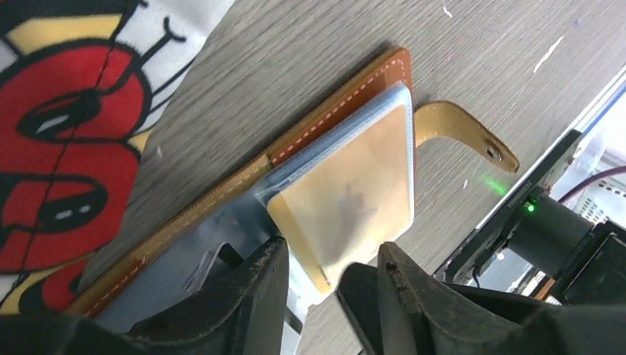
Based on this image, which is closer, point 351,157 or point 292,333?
point 351,157

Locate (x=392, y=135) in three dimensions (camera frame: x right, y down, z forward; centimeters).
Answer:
(2.7, -1.4, 14.4)

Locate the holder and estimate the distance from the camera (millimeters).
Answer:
[333, 115], 128 millimeters

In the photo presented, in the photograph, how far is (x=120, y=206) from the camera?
9.7cm

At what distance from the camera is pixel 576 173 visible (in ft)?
1.793

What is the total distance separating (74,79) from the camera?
0.247 feet

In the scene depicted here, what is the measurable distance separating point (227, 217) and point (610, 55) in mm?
379

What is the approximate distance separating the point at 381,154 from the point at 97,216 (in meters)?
0.089

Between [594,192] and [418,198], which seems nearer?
[418,198]

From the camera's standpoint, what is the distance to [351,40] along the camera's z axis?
0.124m

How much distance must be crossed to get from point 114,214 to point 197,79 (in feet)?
0.116

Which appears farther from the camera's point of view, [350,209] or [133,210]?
[350,209]

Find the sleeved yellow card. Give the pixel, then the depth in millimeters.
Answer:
(348,200), 148 millimeters

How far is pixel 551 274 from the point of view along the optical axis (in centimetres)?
36.4

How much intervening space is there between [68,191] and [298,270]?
8.4 centimetres

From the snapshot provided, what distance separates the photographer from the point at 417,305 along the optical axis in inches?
3.17

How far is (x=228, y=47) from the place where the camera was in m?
0.098

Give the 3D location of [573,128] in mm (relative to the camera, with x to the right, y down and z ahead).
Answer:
(259, -49, 408)

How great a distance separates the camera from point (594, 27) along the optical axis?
10.89 inches
